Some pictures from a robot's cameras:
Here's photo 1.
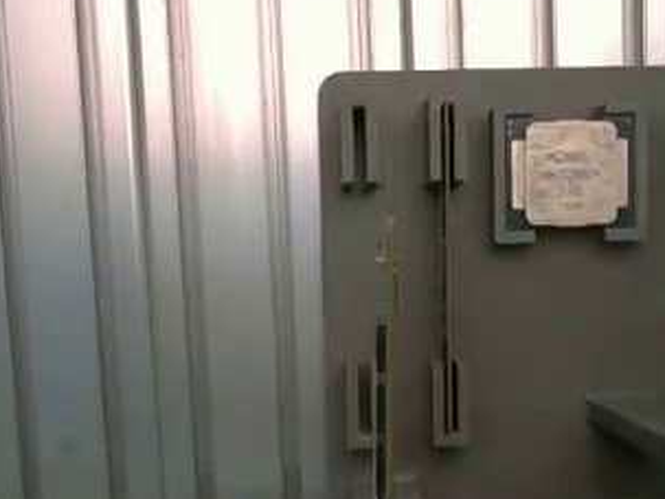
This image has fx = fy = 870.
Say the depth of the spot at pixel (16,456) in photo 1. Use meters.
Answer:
0.385
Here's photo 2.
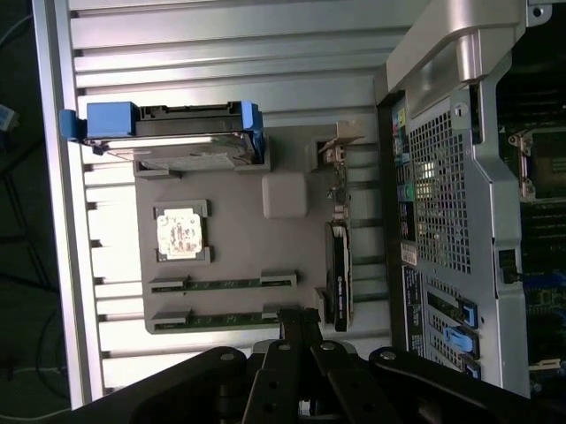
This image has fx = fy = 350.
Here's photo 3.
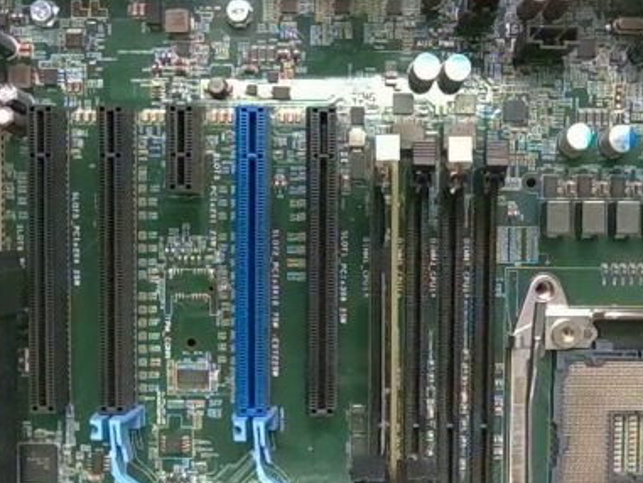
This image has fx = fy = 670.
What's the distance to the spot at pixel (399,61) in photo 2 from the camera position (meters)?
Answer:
0.278
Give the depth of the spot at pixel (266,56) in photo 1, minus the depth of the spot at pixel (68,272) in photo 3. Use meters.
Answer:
0.189
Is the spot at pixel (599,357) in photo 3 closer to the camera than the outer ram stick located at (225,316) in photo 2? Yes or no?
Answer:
Yes.
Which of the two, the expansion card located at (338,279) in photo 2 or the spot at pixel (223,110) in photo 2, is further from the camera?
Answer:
expansion card located at (338,279) in photo 2
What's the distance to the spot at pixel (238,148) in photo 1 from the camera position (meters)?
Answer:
0.390
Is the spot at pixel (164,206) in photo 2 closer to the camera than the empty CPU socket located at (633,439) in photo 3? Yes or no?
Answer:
No.
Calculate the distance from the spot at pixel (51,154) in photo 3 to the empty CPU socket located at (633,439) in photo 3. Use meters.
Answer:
0.195
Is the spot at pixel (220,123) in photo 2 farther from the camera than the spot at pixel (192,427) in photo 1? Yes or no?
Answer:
No.
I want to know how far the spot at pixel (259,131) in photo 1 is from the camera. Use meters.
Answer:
0.391
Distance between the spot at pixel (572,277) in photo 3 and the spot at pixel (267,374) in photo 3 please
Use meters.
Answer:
0.097
